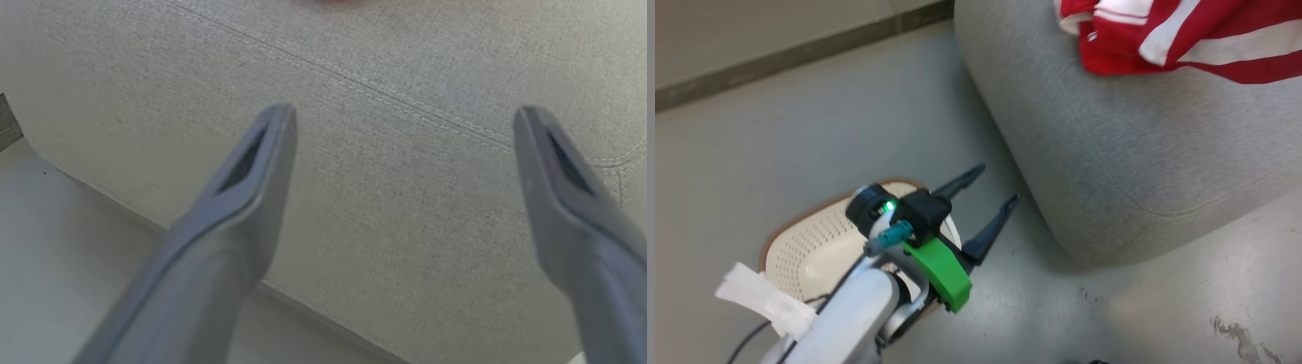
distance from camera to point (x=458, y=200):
330 mm
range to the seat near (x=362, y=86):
335 mm
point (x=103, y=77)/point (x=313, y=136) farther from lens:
Point (x=103, y=77)
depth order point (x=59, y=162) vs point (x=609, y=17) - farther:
Point (x=59, y=162)
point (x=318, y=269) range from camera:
421 mm
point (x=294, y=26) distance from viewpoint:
350 mm
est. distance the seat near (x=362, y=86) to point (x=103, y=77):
198 mm
